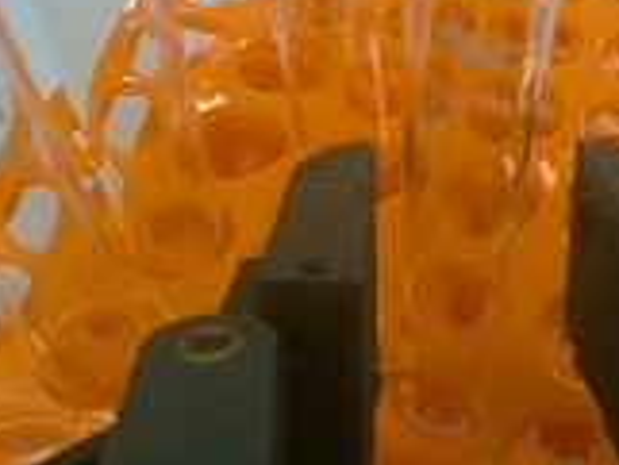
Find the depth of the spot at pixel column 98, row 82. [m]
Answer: approximately 0.10 m
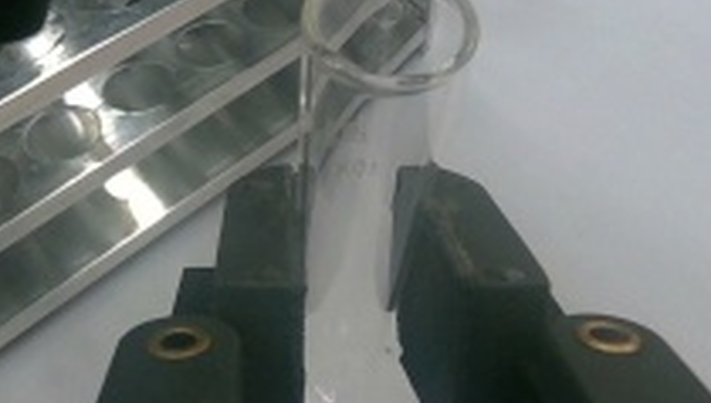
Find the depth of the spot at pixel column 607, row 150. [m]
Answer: approximately 0.23 m
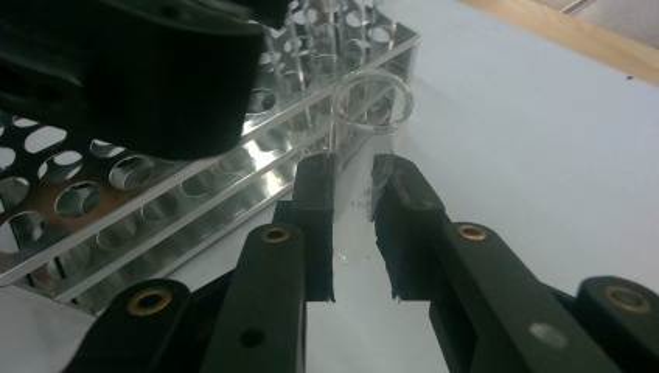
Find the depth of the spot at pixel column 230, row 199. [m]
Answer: approximately 0.21 m
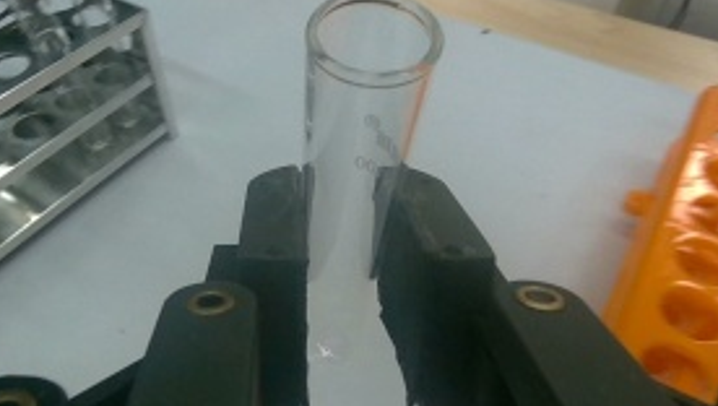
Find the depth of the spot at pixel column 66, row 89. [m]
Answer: approximately 0.24 m
